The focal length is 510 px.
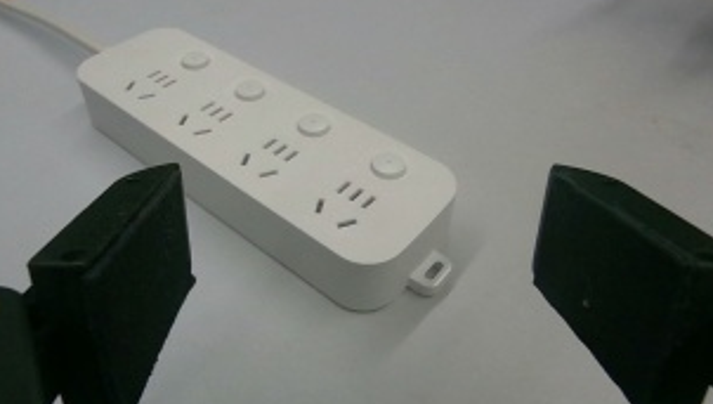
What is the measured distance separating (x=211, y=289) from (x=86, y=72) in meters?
0.142

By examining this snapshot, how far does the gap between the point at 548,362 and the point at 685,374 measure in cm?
12.2

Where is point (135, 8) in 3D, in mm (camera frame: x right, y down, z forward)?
(-167, -146, 380)

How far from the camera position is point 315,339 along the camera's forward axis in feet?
0.652

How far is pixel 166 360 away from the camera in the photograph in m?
0.189

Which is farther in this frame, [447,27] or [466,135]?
[447,27]

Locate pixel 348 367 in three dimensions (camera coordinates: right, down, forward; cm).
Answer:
(-0.3, 6.2, 19.1)

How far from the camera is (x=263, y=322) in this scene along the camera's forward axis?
20.3 centimetres

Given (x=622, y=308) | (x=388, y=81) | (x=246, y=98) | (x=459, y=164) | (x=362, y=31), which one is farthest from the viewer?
(x=362, y=31)

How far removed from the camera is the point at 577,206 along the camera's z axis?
99mm

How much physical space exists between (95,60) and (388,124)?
0.164 meters

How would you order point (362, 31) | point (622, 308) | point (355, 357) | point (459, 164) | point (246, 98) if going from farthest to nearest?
point (362, 31), point (459, 164), point (246, 98), point (355, 357), point (622, 308)

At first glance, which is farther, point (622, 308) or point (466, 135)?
point (466, 135)

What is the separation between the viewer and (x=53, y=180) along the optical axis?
9.87 inches

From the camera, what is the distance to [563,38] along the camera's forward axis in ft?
1.208

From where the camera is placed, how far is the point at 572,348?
201mm

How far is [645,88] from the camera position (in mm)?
328

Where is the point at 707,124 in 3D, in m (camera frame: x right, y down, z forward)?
(0.200, -0.044, 0.304)

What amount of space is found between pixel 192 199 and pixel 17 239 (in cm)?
8.0

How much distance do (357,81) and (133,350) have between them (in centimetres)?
26.4

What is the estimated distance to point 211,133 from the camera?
23.4 centimetres

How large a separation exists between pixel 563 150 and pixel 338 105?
127mm

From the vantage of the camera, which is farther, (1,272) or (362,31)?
(362,31)
